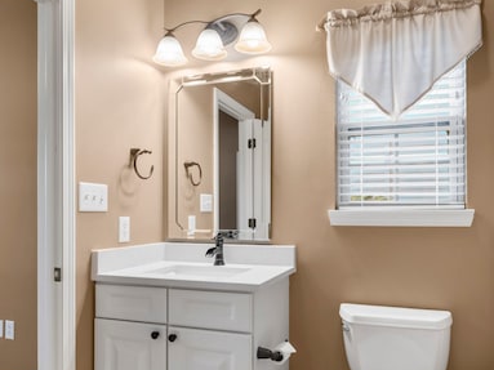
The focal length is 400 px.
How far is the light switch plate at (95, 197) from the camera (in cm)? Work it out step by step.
Opposite edges: (78, 197), (108, 197)
Actual size ≈ 13.0 cm
Size in pixels = 108 - 78 = 30 px
Depth = focal length · actual size / size in pixels = 400 · 13.0 / 30 = 173.3 cm
